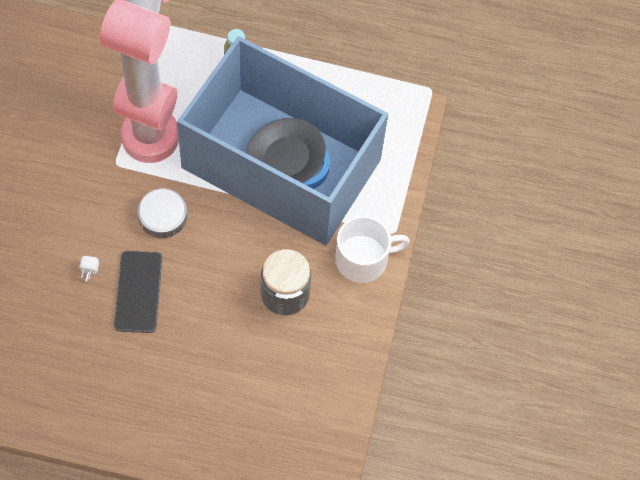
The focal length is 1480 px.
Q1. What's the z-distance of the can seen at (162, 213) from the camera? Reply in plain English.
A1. I'd estimate 2.57 m.

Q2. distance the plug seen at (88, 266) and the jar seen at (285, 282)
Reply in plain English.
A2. My estimate is 0.35 m.

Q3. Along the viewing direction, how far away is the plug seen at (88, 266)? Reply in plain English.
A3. It's roughly 2.53 m from the lens.

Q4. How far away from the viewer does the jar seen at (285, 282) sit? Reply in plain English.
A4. Its depth is about 2.45 m.

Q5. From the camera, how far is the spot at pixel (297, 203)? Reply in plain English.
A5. 2.51 m.

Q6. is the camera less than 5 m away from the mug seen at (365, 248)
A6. Yep.

